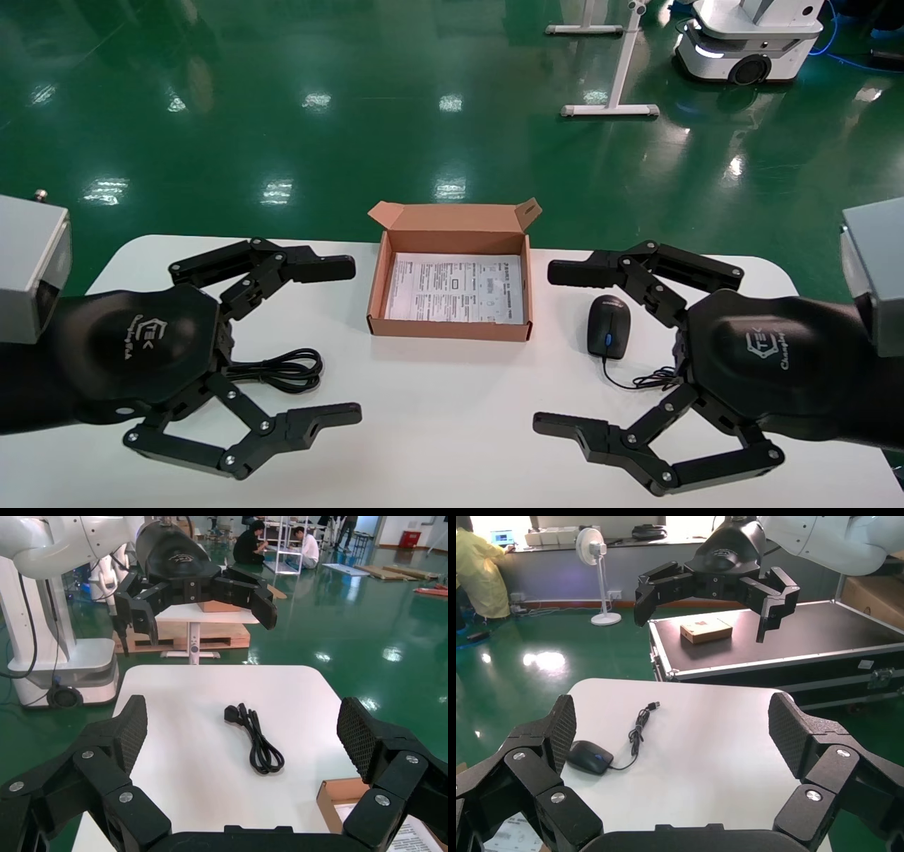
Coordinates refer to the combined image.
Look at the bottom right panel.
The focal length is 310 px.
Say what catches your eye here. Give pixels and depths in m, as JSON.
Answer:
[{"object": "black mouse", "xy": [589, 756], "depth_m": 0.578}, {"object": "black flight case", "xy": [789, 649], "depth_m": 1.596}]

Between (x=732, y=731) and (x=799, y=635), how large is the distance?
48.63 inches

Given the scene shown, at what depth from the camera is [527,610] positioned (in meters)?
3.797

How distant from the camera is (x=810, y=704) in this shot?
168.9 cm

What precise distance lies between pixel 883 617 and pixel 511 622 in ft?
11.917

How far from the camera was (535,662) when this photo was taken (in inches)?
107.51

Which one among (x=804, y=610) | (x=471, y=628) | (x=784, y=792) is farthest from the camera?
(x=471, y=628)

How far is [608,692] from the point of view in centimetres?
80.0

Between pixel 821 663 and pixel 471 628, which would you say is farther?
pixel 471 628

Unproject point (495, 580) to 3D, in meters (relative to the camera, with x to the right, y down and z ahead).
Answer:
(-2.100, -1.190, 3.292)

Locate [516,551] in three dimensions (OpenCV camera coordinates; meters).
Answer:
(-1.986, -1.607, 3.508)

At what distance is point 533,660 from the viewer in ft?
9.063

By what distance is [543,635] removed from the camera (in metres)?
3.248

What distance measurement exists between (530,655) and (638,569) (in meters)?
1.605

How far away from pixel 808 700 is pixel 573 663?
2003 millimetres

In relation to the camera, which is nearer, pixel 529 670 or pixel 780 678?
pixel 780 678

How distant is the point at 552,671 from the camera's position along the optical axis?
262.0 cm

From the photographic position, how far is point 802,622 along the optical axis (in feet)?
6.265
